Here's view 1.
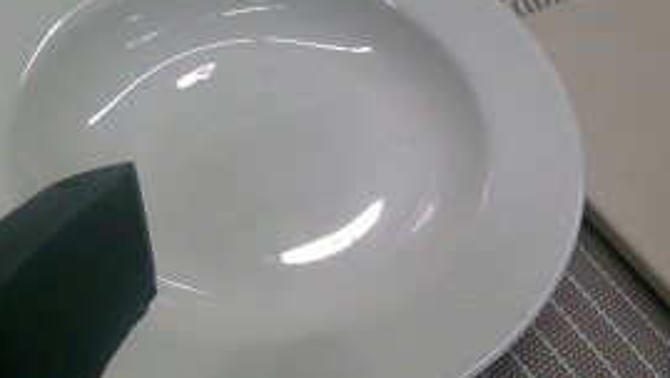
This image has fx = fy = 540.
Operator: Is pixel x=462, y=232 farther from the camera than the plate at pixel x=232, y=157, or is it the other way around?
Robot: The plate at pixel x=232, y=157.
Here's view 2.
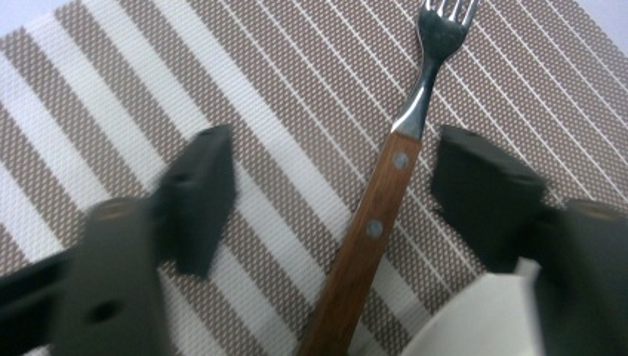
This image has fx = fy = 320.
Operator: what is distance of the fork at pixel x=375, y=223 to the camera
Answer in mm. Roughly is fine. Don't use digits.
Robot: One hundred ten millimetres.
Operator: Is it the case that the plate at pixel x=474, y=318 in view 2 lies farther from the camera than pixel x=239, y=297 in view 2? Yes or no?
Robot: No.
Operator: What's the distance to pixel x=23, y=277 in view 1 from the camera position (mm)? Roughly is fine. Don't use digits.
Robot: Sixty-four millimetres.
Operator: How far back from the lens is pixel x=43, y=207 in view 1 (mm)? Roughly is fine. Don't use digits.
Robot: Seventy-five millimetres.
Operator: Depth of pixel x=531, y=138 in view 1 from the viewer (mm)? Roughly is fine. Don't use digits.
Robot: One hundred eighty-three millimetres.
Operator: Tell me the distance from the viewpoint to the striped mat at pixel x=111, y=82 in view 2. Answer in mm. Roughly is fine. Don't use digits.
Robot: One hundred twenty-five millimetres.
